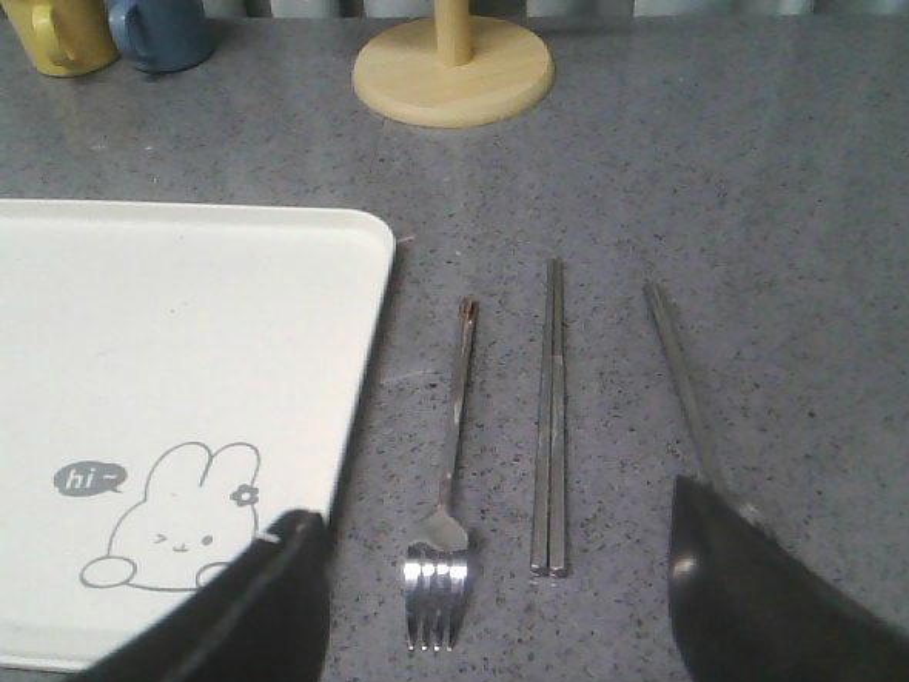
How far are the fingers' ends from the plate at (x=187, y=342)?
About 31.5 centimeters.
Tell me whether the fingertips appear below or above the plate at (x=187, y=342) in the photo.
Below.
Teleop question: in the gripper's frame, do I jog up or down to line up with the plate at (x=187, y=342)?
Down.
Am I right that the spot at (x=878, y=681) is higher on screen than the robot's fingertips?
No.
